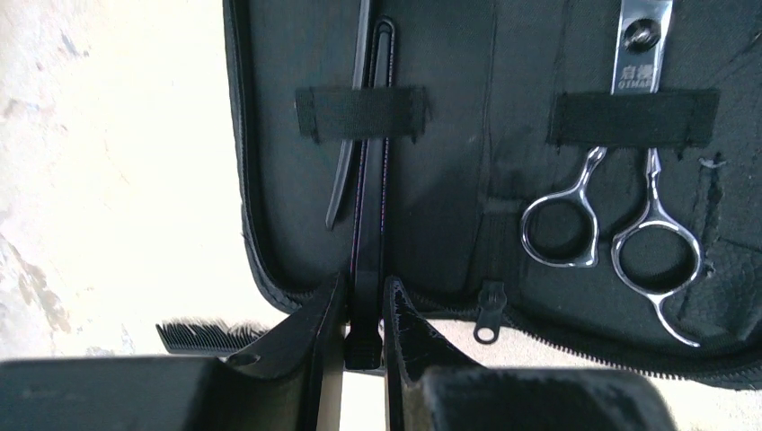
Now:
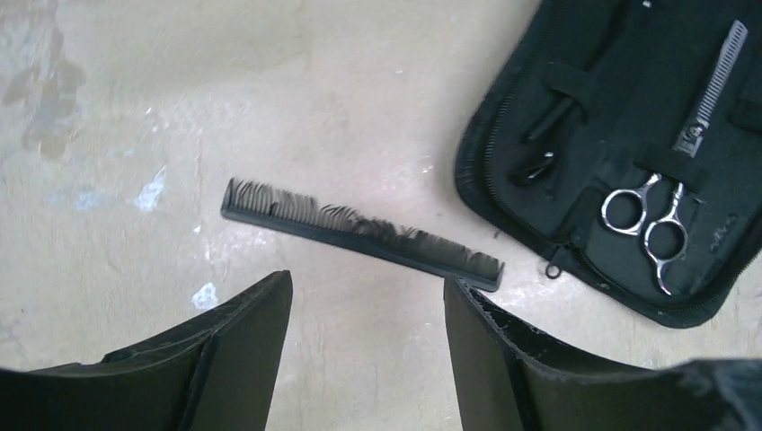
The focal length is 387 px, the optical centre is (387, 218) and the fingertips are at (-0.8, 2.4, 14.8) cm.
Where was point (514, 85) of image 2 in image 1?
[260, 169]
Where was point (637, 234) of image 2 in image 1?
[598, 262]
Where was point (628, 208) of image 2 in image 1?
[568, 218]
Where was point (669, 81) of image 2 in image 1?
out of view
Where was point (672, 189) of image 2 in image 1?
[641, 161]
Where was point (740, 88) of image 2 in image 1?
out of view
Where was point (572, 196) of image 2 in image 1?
[467, 235]
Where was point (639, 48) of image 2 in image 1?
out of view
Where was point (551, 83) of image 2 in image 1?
[317, 131]
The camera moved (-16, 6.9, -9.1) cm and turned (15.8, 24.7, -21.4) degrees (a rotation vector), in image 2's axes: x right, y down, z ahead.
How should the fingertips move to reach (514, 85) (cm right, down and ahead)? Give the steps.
In image 1: (260, 169)
Lens distortion: small
Without the rotation = (260, 169) rotated by (-15.8, -24.7, 21.4) degrees = (52, 186)
Parallax in x = 52 − 514 = -462 px
Pixels from centre = 52 − 387 = -335 px
Depth = (focal length × move right − pixels from centre × move ahead) / parallax = (387 × (-16) − (-335) × (-9.1)) / (-462) = (-6192 − 3048.5) / (-462) = -9240.5 / (-462) = 20.0 cm
Right of the camera = (x − centre x) × depth / focal length = (514 − 387) × 20.0 / 387 = 6.6 cm
Down from the camera = (y − centre y) × depth / focal length = (85 − 218) × 20.0 / 387 = -6.9 cm
Offset = (right, down, depth) − fingertips = (6.6, -6.9, 20.0) − (-0.8, 2.4, 14.8) = (7.4, -9.3, 5.2) cm
Would closing now pinch that exact spot? no
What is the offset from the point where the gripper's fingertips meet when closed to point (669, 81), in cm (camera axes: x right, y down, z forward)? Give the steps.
In image 1: out of view, so can't triangulate
Estimated depth ≈ 22.8 cm
Right of the camera ≈ 16.9 cm
Down from the camera ≈ -8.2 cm
Offset = (right, down, depth) − fingertips = (16.9, -8.2, 22.8) − (-0.8, 2.4, 14.8) = (17.7, -10.6, 8.0) cm
Would closing now pinch that exact spot? no
